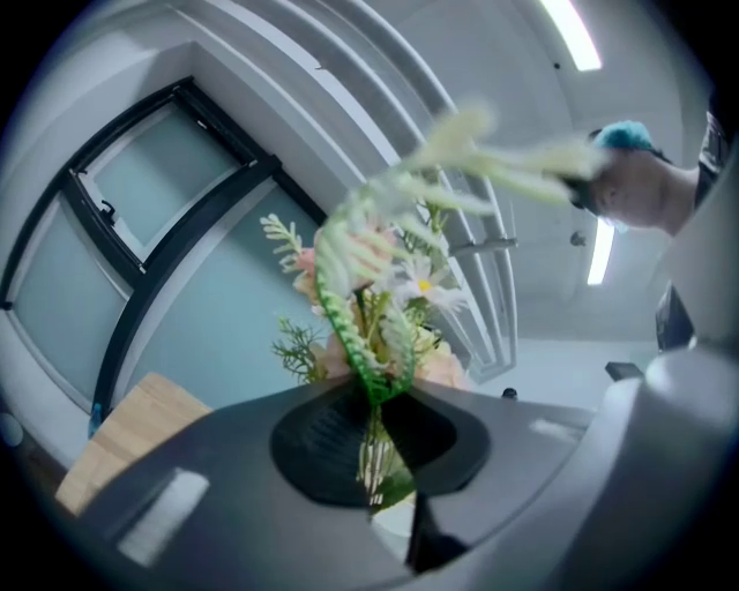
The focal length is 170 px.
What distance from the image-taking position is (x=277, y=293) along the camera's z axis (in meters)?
0.90

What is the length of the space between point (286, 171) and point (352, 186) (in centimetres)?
42.4

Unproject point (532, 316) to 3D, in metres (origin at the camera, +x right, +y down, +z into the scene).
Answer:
(2.886, 0.499, 2.449)

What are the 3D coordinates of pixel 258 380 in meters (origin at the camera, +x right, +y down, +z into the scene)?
(-0.624, 0.502, 0.794)

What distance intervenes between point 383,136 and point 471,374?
9.228 ft

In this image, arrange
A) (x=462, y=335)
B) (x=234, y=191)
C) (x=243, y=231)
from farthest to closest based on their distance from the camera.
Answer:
(x=462, y=335) → (x=243, y=231) → (x=234, y=191)

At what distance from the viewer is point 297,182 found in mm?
894

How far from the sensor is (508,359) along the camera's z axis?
220.0 centimetres

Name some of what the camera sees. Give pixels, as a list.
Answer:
- blooms [381,290]
- stems [372,444]

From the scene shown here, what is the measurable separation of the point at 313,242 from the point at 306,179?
380mm

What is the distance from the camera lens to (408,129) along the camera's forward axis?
2.019ft

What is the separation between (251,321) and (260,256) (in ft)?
1.14

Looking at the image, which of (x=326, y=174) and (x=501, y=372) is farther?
(x=501, y=372)

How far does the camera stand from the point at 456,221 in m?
0.90

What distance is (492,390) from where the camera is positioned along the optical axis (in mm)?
2266

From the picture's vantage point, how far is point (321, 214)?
101.9cm

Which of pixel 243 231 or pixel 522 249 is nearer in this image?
pixel 243 231

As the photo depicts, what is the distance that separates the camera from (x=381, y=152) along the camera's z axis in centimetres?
78.9
